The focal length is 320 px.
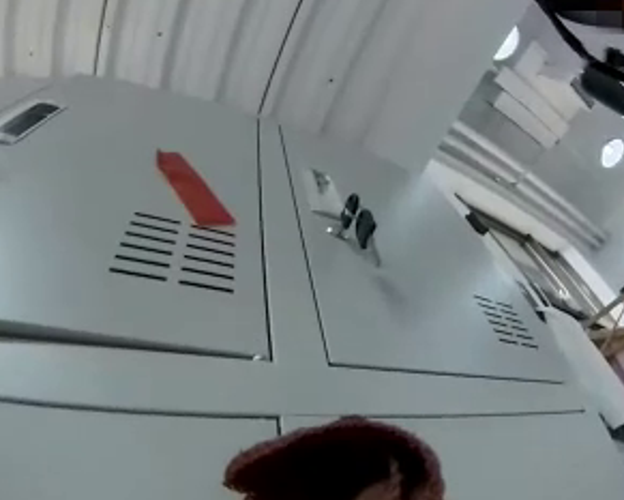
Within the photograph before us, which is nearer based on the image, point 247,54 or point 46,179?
point 46,179

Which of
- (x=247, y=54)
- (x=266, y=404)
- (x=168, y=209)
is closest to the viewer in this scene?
(x=266, y=404)

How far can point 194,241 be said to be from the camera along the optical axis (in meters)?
0.23

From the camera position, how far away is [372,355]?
199mm

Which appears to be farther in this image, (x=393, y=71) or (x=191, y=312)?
(x=393, y=71)

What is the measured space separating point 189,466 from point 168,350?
62 mm

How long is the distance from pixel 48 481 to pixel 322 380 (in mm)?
141

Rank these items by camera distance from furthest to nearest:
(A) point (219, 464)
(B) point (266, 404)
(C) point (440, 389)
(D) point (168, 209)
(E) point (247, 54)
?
1. (E) point (247, 54)
2. (D) point (168, 209)
3. (C) point (440, 389)
4. (B) point (266, 404)
5. (A) point (219, 464)

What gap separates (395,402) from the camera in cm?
17.6

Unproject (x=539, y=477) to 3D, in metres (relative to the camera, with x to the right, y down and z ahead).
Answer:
(0.171, 0.157, 0.165)

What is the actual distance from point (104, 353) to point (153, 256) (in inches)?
3.05

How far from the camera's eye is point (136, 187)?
0.847ft

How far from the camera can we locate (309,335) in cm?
19.3

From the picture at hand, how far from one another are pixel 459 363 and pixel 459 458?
0.08 metres

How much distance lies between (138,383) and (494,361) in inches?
10.74

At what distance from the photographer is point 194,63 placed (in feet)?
2.09

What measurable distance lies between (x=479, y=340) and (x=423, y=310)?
6.3 centimetres

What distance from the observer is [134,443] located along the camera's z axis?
0.362ft

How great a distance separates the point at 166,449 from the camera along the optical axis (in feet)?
0.37

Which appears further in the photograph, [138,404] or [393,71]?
[393,71]

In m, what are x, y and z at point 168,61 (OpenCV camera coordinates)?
(-0.284, -0.392, 0.626)

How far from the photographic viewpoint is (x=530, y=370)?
26.6cm

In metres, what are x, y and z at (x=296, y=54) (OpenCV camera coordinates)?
(-0.032, -0.400, 0.654)
